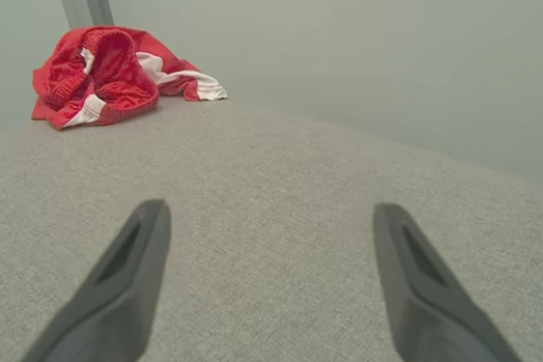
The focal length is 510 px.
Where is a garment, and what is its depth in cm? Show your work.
Pixel: (111, 68)
Opposite edges: (119, 27), (131, 116)
Apparent size = √((131 - 119)² + (116 - 27)²) = 90 px
Real size ≈ 9.5 cm
Distance from the camera = focal length × real size / apparent size = 510 × 9.5 / 90 = 53.8 cm
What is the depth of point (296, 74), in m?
0.826
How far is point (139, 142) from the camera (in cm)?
46.6
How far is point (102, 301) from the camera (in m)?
0.082
